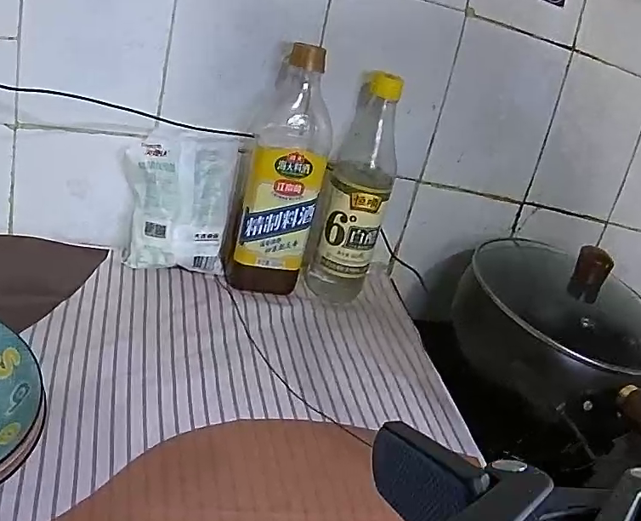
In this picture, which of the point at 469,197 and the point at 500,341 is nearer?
the point at 500,341

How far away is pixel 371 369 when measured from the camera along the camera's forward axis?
584mm

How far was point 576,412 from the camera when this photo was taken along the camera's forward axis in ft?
1.749

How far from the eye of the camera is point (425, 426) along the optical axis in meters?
0.532

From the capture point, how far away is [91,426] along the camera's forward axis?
0.424 metres

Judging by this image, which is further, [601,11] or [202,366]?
[601,11]

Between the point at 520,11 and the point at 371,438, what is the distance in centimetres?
45.9

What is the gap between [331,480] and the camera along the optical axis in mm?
447

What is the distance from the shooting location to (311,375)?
0.550 metres

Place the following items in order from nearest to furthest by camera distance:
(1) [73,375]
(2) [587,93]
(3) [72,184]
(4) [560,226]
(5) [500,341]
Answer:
(1) [73,375] → (5) [500,341] → (3) [72,184] → (2) [587,93] → (4) [560,226]

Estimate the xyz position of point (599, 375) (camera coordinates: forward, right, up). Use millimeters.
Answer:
(514, 249, -95)

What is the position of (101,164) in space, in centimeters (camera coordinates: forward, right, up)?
(61.1, -21.8, 9.8)

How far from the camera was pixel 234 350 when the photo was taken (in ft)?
1.805

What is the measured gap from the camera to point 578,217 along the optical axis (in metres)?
0.779

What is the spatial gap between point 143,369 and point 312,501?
17.6 cm

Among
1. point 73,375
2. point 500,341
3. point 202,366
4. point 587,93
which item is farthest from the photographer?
point 587,93

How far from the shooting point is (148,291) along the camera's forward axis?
1.945ft

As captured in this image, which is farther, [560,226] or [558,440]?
[560,226]

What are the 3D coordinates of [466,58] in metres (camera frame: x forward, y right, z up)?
(0.640, 0.161, 0.210)

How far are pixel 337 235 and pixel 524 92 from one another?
0.273m

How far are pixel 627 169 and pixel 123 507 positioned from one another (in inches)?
28.09

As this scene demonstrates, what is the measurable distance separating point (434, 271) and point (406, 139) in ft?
0.572

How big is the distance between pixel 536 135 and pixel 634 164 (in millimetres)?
172
